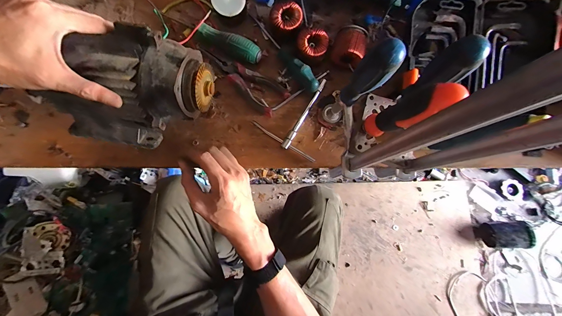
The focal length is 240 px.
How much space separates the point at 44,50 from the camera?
23.8cm

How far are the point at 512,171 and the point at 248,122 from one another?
137.4 cm

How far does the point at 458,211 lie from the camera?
1083 millimetres

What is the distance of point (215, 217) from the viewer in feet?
1.092

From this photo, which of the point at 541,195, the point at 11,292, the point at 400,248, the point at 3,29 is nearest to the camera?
the point at 3,29

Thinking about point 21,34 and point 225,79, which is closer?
point 21,34

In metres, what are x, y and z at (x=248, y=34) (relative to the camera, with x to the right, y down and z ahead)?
(-0.055, -0.209, 0.412)

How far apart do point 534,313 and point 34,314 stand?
1692 millimetres

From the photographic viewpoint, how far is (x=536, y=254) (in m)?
1.269

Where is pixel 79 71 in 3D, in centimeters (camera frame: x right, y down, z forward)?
(-20.8, -8.9, 25.1)

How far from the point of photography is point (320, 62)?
1.268 ft

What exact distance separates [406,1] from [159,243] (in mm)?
649

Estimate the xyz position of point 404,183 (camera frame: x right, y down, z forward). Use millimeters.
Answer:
(560, 116, 1098)

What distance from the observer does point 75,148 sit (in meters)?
0.379

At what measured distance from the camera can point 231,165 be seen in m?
0.336

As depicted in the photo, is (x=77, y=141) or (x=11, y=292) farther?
(x=11, y=292)

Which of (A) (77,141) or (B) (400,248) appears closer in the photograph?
(A) (77,141)

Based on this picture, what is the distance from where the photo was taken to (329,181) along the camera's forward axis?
3.636ft

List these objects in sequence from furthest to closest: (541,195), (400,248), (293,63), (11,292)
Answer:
(541,195) > (400,248) > (11,292) > (293,63)

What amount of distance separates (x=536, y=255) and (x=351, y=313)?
1096 millimetres

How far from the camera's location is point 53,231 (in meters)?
0.608

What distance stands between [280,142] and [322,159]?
7.1cm

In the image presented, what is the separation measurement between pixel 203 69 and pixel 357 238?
3.073 feet
